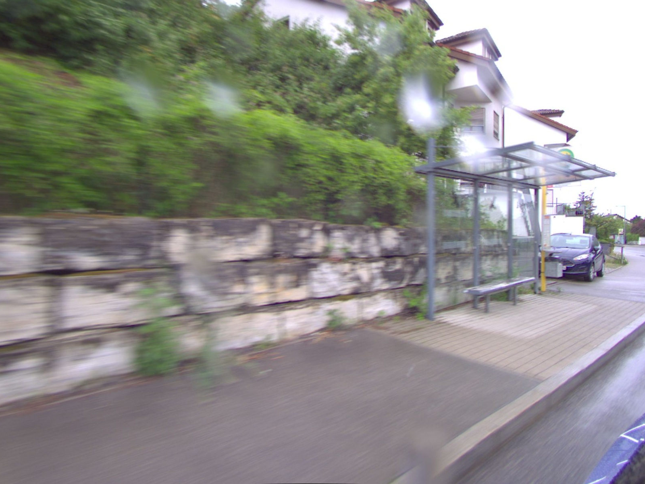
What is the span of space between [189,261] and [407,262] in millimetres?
3698

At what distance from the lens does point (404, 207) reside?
7.46m

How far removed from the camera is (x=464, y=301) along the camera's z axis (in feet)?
24.8

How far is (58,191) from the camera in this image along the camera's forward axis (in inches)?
149

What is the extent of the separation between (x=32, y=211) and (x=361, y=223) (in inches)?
161

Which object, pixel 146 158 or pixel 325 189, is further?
pixel 325 189

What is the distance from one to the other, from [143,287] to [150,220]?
0.95 m

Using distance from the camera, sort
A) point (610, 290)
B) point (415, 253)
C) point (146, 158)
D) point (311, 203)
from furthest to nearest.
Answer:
point (610, 290), point (415, 253), point (311, 203), point (146, 158)

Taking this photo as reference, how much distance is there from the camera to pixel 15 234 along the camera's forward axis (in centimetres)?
323

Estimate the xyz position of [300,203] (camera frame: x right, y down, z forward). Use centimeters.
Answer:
(-34, -57, 607)

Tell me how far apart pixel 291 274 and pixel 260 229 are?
25.5 inches

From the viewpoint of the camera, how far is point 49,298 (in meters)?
3.35

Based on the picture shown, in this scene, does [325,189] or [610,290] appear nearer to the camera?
[325,189]

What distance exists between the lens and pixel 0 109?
3350mm

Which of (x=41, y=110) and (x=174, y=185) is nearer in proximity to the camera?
(x=41, y=110)

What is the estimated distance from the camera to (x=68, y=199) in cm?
374

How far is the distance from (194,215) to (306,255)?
1528mm

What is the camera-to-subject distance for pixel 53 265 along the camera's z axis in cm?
338

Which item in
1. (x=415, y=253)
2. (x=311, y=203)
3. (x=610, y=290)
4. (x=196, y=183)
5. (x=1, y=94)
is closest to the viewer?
(x=1, y=94)

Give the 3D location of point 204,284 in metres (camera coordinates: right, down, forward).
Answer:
(-1.24, 0.43, 4.17)

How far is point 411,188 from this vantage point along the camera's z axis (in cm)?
742

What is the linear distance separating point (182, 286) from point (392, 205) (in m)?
4.29

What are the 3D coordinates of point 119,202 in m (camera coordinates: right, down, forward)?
(-2.19, -0.41, 4.26)
